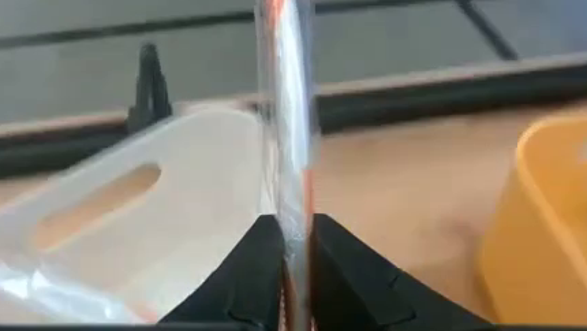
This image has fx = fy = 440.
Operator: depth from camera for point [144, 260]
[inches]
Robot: 7.7 inches
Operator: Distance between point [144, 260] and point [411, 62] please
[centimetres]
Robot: 170.6 centimetres
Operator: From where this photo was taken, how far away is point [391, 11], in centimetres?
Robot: 196.6 centimetres
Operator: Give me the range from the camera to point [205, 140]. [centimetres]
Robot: 17.6 centimetres
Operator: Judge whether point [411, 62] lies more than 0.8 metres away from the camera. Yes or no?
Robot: yes
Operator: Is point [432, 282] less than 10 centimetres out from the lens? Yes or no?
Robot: no
